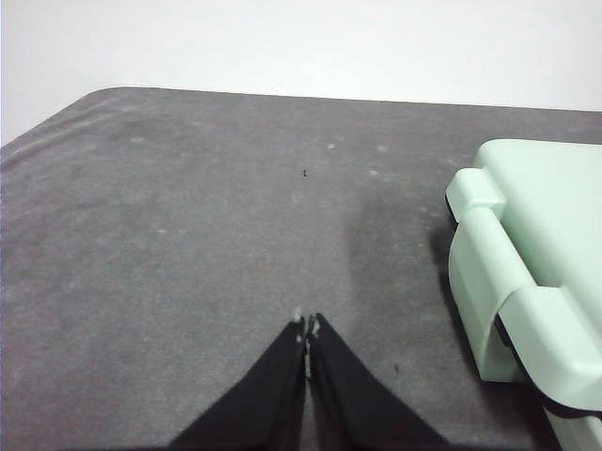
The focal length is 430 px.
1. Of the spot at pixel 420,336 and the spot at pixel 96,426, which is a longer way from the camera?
The spot at pixel 420,336
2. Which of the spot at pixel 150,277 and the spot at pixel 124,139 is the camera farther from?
The spot at pixel 124,139
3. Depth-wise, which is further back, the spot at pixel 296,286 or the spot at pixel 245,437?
The spot at pixel 296,286
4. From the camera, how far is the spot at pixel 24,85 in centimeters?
Around 69.2 cm
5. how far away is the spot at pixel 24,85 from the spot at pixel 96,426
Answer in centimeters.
Around 67.9 cm
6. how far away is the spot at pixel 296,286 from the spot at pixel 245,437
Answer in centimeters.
Around 23.8 cm
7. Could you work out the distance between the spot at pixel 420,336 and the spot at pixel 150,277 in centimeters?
Around 19.1 cm
